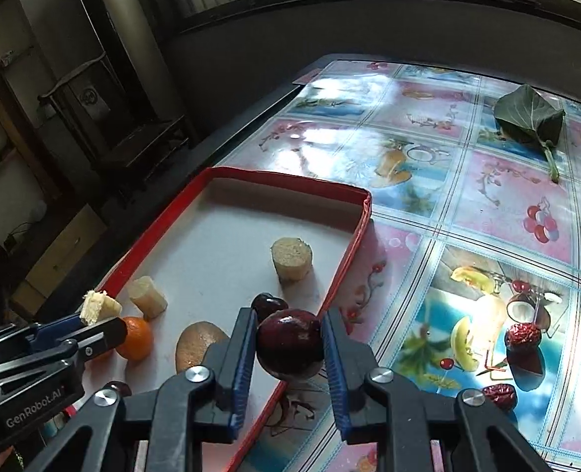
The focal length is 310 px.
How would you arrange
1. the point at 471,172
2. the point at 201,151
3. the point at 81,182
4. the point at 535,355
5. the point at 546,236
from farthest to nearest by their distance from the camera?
the point at 81,182, the point at 201,151, the point at 471,172, the point at 546,236, the point at 535,355

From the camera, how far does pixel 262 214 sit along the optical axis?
30.8 cm

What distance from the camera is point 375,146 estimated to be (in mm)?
347

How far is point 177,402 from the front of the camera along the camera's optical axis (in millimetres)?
65

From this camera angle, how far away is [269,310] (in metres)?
0.209

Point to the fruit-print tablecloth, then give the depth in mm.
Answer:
(465, 192), 263 mm

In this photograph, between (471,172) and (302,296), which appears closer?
(302,296)

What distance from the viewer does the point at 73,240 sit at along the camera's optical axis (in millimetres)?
1393

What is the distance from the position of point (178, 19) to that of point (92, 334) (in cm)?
215.9

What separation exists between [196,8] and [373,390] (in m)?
2.241

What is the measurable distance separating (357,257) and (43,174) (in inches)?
80.47

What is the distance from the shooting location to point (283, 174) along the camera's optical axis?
0.974 feet

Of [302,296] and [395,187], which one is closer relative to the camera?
[302,296]

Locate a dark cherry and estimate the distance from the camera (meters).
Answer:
[289, 344], 0.106 meters

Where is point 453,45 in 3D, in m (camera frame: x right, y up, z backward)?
(0.631, 0.739, -0.886)

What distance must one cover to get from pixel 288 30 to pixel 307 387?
1512 mm

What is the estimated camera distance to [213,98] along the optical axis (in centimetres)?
176.0

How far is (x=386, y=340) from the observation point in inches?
7.72

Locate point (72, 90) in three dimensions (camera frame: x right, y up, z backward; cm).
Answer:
(-111.2, 75.5, -114.1)
